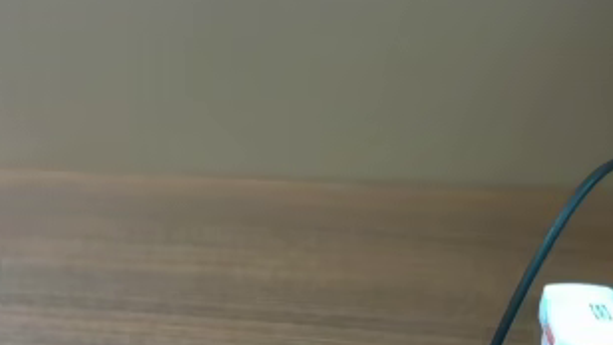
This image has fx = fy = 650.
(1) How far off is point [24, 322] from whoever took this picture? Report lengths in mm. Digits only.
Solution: 429
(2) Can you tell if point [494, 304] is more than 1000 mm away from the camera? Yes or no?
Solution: No
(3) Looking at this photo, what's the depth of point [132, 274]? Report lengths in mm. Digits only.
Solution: 484
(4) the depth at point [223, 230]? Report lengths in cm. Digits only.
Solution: 54.7
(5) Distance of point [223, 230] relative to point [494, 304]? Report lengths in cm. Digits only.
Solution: 22.9
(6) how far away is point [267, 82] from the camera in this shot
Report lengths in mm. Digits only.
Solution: 614
